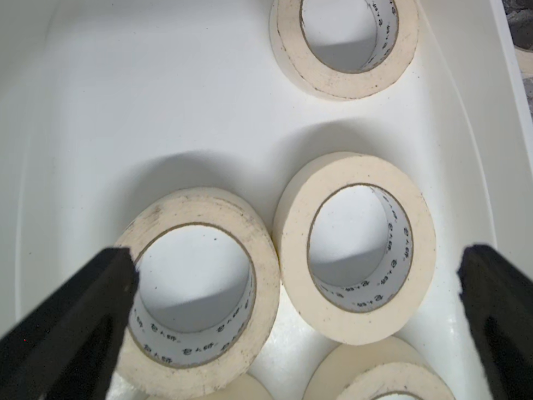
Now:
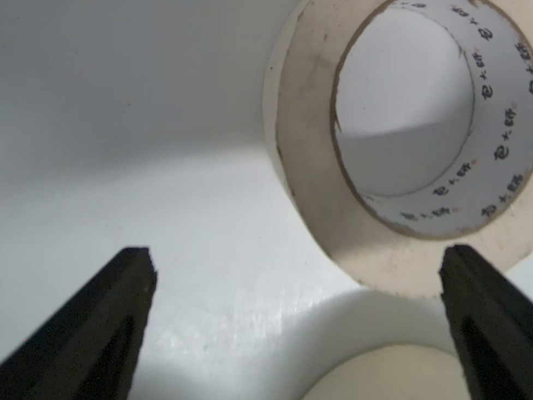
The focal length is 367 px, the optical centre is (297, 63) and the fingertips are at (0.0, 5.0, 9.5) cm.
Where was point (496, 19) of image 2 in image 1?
out of view
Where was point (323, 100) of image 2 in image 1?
[296, 12]
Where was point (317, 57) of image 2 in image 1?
out of view
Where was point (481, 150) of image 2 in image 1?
[378, 48]
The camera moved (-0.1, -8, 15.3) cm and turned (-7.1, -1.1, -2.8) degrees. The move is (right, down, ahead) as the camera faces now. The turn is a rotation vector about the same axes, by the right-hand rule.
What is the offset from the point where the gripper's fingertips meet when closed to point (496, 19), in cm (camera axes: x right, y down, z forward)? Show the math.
In image 1: out of view, so can't triangulate
Depth by eye ≈ 13.3 cm
Right of the camera = (x − centre x) × depth / focal length = (496 − 297) × 13.3 / 367 = 7.2 cm
Down from the camera = (y − centre y) × depth / focal length = (19 − 63) × 13.3 / 367 = -1.6 cm
From the fingertips = (right, down, depth) − fingertips = (7.2, -1.6, 13.3) − (0.0, 5.0, 9.5) = (7.2, -6.6, 3.8) cm
Between the fingers? no
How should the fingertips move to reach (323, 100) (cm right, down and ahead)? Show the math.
In image 1: (296, 12)
Lens distortion: small, but non-square pixels can throw off triangulation
Depth by eye ≈ 11.5 cm
Right of the camera = (x − centre x) × depth / focal length = (323 − 297) × 11.5 / 367 = 0.8 cm
Down from the camera = (y − centre y) × depth / focal length = (100 − 63) × 11.5 / 367 = 1.2 cm
From the fingertips = (right, down, depth) − fingertips = (0.8, 1.2, 11.5) − (0.0, 5.0, 9.5) = (0.8, -3.8, 2.0) cm
Between the fingers? no
